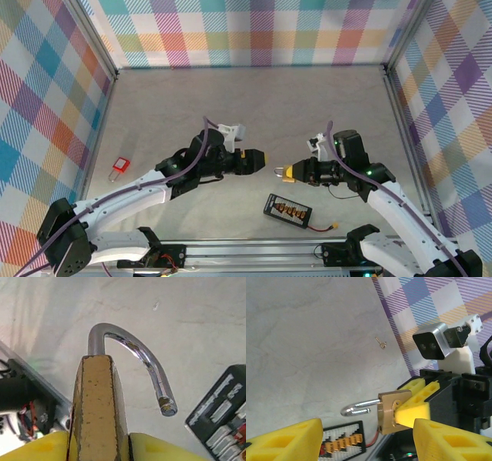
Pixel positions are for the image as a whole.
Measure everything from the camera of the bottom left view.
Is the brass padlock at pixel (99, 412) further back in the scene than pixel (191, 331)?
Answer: no
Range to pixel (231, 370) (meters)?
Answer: The camera sees pixel (231, 370) at a depth of 0.22 meters.
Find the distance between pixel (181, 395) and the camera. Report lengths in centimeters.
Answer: In camera coordinates, pixel (181, 395) has a depth of 28 centimeters.
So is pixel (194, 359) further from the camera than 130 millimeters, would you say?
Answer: yes
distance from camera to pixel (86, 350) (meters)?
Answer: Pixel (86, 350) lies at roughly 0.39 meters from the camera.
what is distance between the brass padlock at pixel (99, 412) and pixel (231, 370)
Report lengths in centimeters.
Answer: Going straight from the brass padlock at pixel (99, 412) to pixel (231, 370) covers 17 centimeters.
